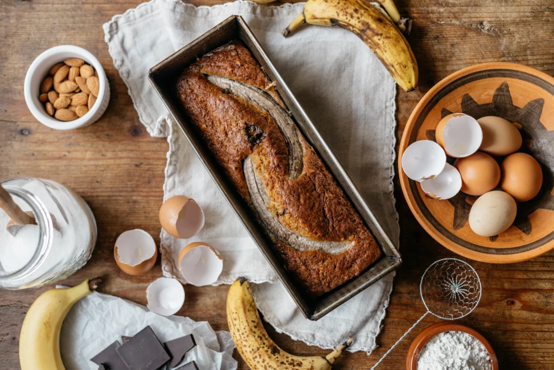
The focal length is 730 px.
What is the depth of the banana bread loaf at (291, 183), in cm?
82.1
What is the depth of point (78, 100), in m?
0.860
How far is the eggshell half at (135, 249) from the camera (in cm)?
87.5
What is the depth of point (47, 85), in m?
0.863
